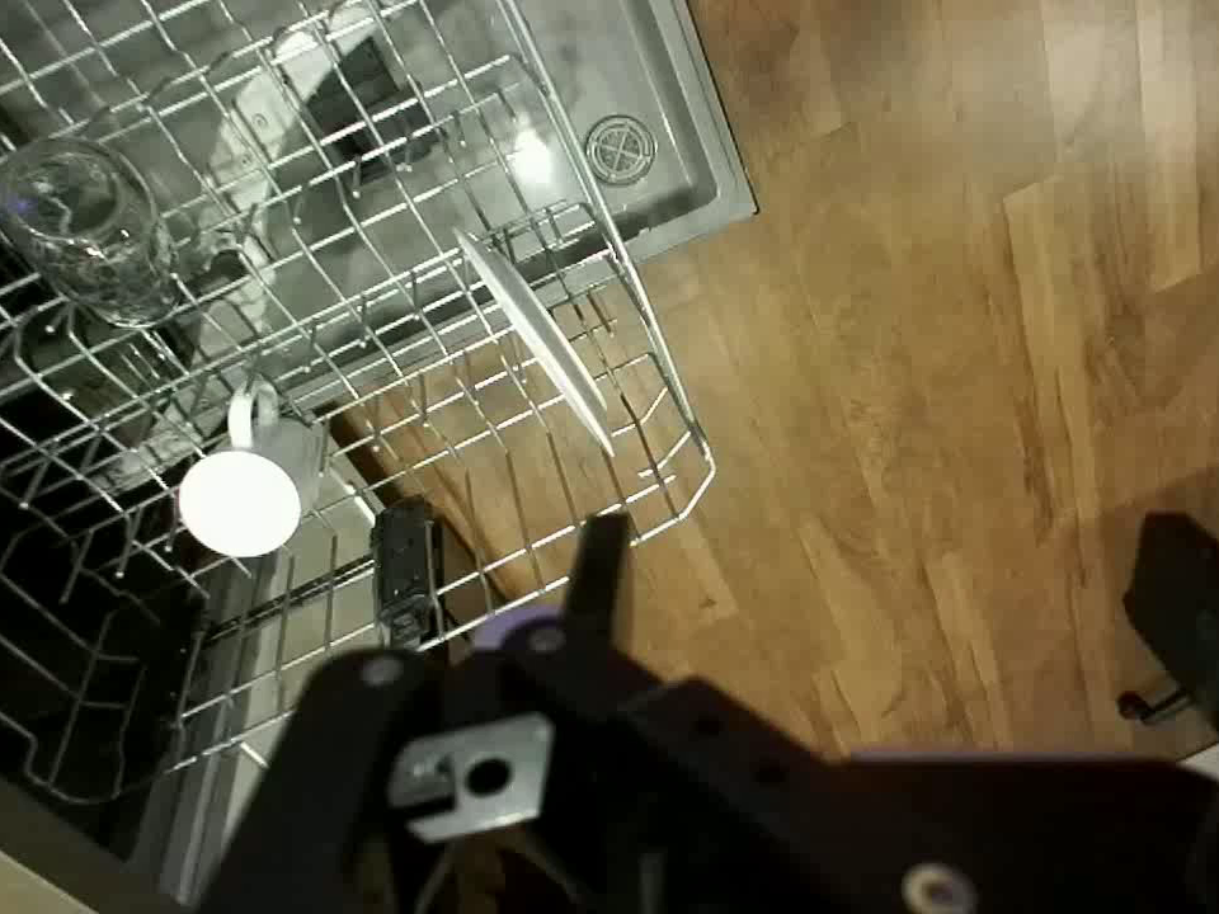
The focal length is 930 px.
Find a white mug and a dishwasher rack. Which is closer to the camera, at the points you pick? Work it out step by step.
White mug: pixel (248, 493), depth: about 67.4 cm
Dishwasher rack: pixel (62, 579), depth: about 76.5 cm
Compare the depths: 67.4 < 76.5
Closer to the camera: white mug
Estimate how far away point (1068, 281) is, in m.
1.601
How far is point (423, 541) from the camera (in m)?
0.785
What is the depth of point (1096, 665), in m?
2.200
